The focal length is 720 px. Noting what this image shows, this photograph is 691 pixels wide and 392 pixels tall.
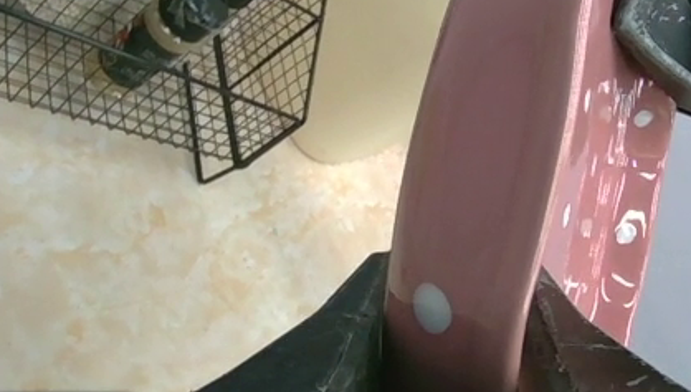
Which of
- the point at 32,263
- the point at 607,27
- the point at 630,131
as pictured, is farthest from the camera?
the point at 32,263

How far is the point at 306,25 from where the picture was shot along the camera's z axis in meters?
0.558

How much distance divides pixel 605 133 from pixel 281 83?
1.306 ft

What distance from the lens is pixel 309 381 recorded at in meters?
0.086

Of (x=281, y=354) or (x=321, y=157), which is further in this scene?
(x=321, y=157)

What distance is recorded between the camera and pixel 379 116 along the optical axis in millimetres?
667

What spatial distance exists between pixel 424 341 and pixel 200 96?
0.576m

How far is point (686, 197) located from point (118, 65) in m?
0.627

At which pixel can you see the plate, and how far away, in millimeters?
[533,118], 92 millimeters

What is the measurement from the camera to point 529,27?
0.093 metres

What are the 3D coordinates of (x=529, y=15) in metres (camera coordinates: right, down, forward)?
(0.025, -0.024, 0.094)

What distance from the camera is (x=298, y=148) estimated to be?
2.367 feet

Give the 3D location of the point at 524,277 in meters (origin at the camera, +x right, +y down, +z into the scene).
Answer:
(0.024, 0.011, 0.093)

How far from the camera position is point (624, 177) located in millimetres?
237

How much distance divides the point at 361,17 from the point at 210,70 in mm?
138

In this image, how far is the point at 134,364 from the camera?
49.2cm

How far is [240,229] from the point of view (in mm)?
618

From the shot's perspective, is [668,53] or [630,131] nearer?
[668,53]
